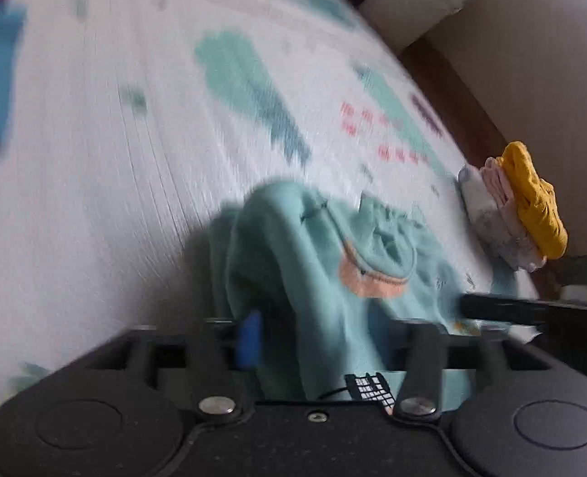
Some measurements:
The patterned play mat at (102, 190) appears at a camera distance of 18 centimetres.
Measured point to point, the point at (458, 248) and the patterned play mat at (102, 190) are 46 centimetres apart.
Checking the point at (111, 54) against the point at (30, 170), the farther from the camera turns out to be the point at (111, 54).
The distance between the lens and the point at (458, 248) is 46 centimetres.
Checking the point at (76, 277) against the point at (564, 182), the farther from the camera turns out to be the point at (564, 182).
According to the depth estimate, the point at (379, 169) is 41 centimetres from the camera.
